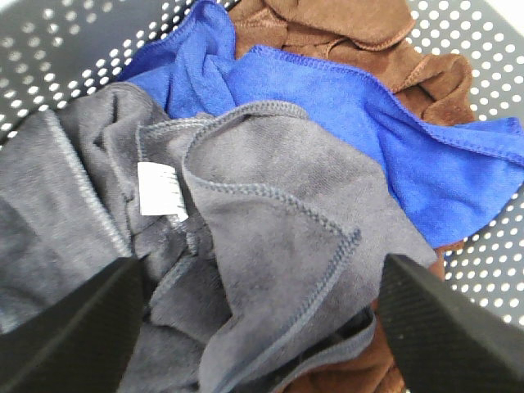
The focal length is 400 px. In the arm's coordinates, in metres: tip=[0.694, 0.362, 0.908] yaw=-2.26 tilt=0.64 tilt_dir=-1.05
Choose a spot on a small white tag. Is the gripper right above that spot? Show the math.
Small white tag: at (159, 187)
Spot straight below the gripper: (210, 279)
Error right in the picture ≈ -0.028 m
Error up in the picture ≈ 0.044 m
Picture right, in the arm's axes = (cos(yaw), sin(yaw)) = (cos(-2.26), sin(-2.26)) = (-0.636, -0.772)
Picture up, in the arm's axes = (-sin(yaw), cos(yaw)) = (0.772, -0.636)
Move = error right · picture right + error up · picture up = -0.028 · (-0.636, -0.772) + 0.044 · (0.772, -0.636) = (0.052, -0.006) m
New position = tip + move = (0.694, 0.362) + (0.052, -0.006) = (0.746, 0.356) m
Length of the move = √(0.052² + (-0.006)²) = 0.052 m
Lined up (within 0.02 m)? 0.052 ≥ 0.02, so no
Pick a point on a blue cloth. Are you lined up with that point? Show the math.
Blue cloth: at (453, 175)
Spot straight below the gripper: (210, 279)
Error right in the picture ≈ 0.161 m
Error up in the picture ≈ 0.068 m
Picture right, in the arm's axes = (cos(yaw), sin(yaw)) = (cos(-2.26), sin(-2.26)) = (-0.636, -0.772)
Picture up, in the arm's axes = (-sin(yaw), cos(yaw)) = (0.772, -0.636)
Move = error right · picture right + error up · picture up = 0.161 · (-0.636, -0.772) + 0.068 · (0.772, -0.636) = (-0.050, -0.168) m
New position = tip + move = (0.694, 0.362) + (-0.050, -0.168) = (0.644, 0.194) m
Length of the move = √((-0.050)² + (-0.168)²) = 0.175 m
Lined up (within 0.02 m)? 0.175 ≥ 0.02, so no
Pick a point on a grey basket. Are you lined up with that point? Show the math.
Grey basket: at (64, 48)
Spot straight below the gripper: (210, 279)
Error right in the picture ≈ -0.077 m
Error up in the picture ≈ 0.108 m
Picture right, in the arm's axes = (cos(yaw), sin(yaw)) = (cos(-2.26), sin(-2.26)) = (-0.636, -0.772)
Picture up, in the arm's axes = (-sin(yaw), cos(yaw)) = (0.772, -0.636)
Move = error right · picture right + error up · picture up = -0.077 · (-0.636, -0.772) + 0.108 · (0.772, -0.636) = (0.132, -0.009) m
New position = tip + move = (0.694, 0.362) + (0.132, -0.009) = (0.826, 0.353) m
Length of the move = √(0.132² + (-0.009)²) = 0.132 m
Lined up (within 0.02 m)? 0.132 ≥ 0.02, so no
